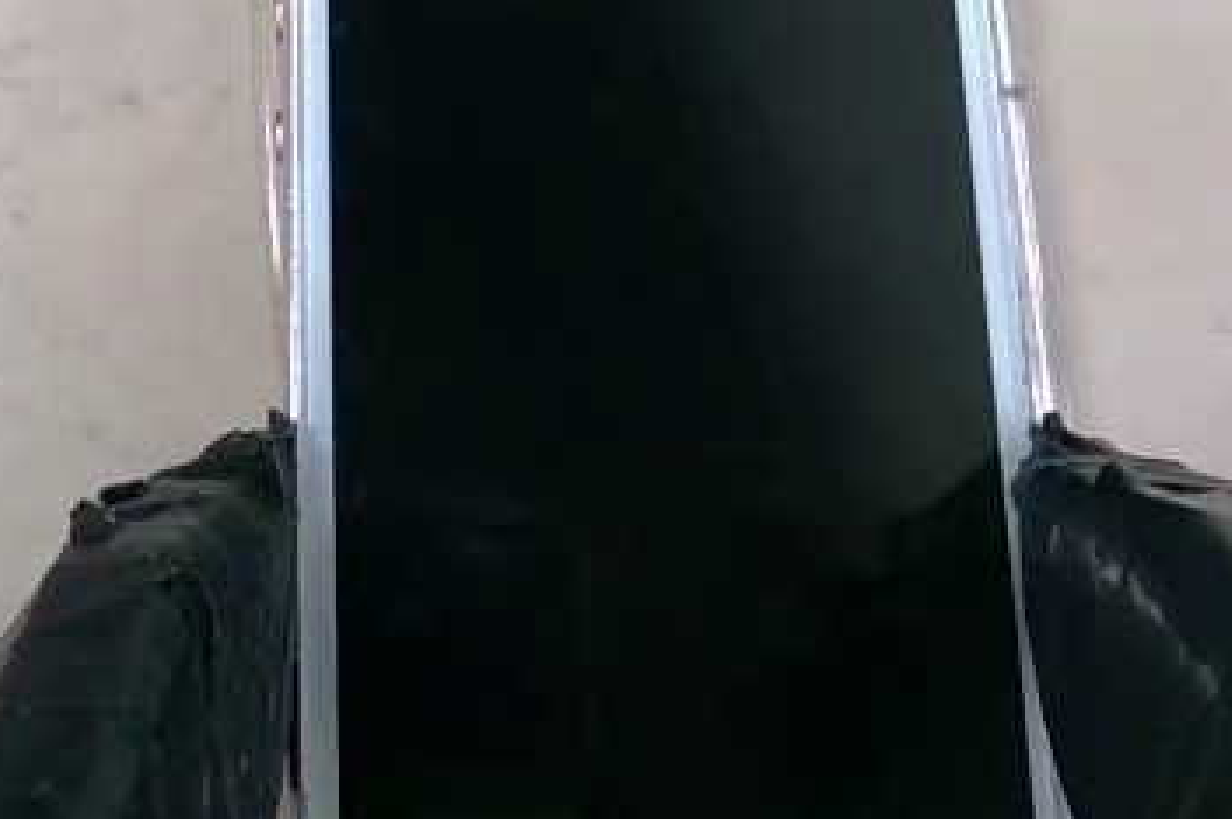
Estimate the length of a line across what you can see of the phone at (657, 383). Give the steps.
Actual span ≈ 5.8 cm
Endpoints: (287, 394), (1043, 373)
Span in pixels = √((1043 - 287)² + (394 - 373)²) = 756 px
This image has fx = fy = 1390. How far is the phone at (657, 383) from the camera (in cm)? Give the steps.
Depth = focal length · actual span / span in pixels = 1390 · 5.8 / 756 = 10.7 cm
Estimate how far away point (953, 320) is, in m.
0.10
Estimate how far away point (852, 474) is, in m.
0.10
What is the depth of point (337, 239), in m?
0.10
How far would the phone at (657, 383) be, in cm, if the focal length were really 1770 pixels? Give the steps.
Depth = focal length · actual span / span in pixels = 1770 · 5.8 / 756 = 13.6 cm
